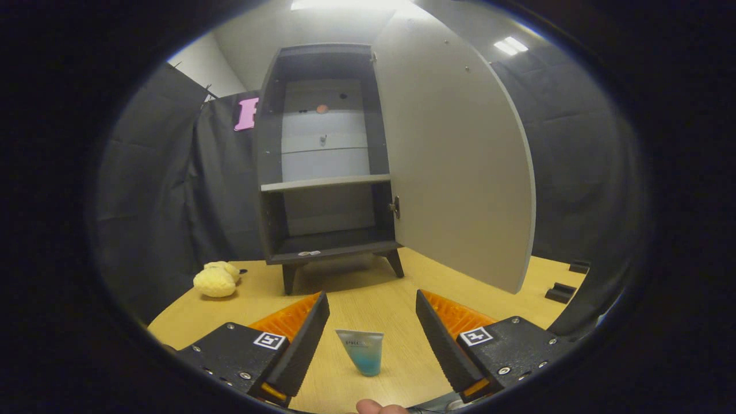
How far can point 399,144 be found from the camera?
412 mm

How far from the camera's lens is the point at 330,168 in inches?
27.82

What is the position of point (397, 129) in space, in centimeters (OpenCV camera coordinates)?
(5.8, -23.4, 40.9)

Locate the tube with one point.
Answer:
(360, 351)

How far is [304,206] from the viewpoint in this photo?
2.144 ft

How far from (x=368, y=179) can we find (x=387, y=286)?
0.316 meters

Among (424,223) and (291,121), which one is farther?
(291,121)

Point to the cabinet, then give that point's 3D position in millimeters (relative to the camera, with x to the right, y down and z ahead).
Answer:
[322,156], at (-200, -264, 692)

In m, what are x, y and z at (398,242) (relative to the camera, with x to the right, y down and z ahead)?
(0.066, 0.083, 0.473)

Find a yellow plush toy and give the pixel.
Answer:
(215, 280)

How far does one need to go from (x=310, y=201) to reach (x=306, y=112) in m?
0.442

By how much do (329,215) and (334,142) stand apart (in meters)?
0.337

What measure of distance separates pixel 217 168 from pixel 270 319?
111.2cm

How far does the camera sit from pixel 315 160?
2.252 feet

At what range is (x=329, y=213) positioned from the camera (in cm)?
68.0

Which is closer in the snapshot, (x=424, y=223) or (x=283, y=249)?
(x=424, y=223)

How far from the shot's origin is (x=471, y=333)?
0.218 ft

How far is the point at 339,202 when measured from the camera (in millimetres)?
687

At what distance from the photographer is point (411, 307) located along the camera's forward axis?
347 mm
